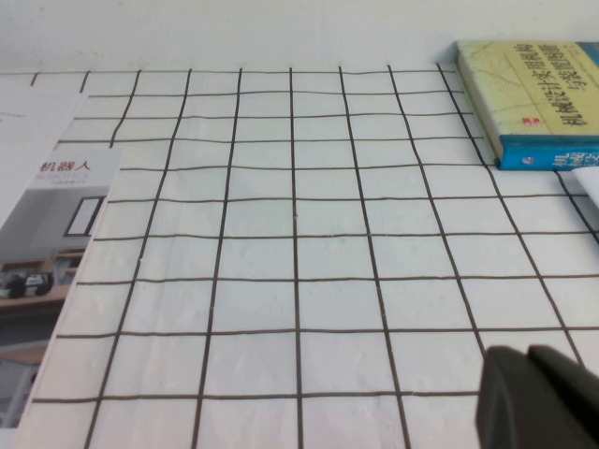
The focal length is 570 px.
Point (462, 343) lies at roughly 303 millimeters from the camera.
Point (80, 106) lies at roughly 492 millimeters from the camera.
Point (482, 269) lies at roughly 346 millimeters from the camera.
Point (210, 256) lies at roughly 351 millimeters from the camera.
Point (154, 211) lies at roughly 384 millimeters from the camera.
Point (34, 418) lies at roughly 266 millimeters from the camera.
